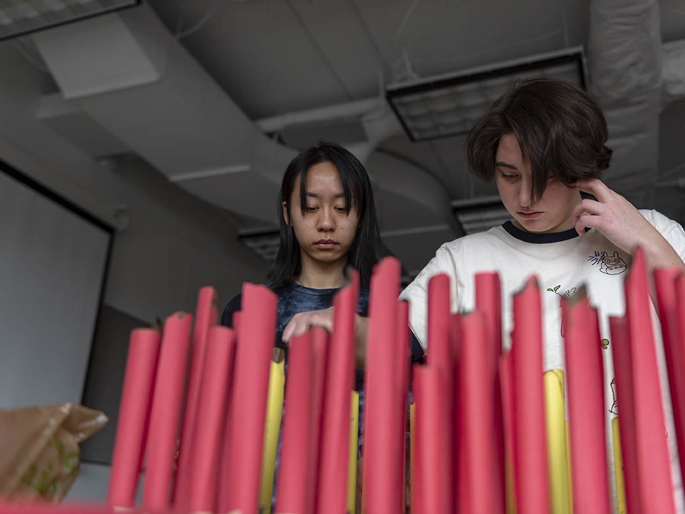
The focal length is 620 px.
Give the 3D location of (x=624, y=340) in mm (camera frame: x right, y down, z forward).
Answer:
(176, 52, 383)

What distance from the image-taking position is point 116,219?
382 centimetres

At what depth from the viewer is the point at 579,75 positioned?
2.47m

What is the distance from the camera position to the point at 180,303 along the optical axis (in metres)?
4.39

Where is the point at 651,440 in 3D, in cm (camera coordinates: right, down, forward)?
(17, 10, 34)

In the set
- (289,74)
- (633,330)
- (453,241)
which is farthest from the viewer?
(289,74)

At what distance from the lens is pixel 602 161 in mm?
786

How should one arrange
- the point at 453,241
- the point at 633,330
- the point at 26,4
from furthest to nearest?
the point at 26,4, the point at 453,241, the point at 633,330

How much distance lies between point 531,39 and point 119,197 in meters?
2.64

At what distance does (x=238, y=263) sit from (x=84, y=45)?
2.70 meters

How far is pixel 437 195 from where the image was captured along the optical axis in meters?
4.23

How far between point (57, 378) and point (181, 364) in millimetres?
3169

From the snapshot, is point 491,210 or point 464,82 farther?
point 491,210

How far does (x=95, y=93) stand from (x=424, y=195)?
6.99ft

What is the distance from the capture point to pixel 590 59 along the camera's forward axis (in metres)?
2.67

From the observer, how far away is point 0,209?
2.99m

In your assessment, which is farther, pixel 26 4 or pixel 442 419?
pixel 26 4

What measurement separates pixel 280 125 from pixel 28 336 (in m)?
1.75

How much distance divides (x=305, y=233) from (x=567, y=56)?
1753mm

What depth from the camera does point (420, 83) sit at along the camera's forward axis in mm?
2562

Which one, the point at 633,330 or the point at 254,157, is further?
the point at 254,157

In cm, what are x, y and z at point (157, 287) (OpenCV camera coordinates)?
(-125, 20, 416)

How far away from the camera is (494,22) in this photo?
2954 millimetres
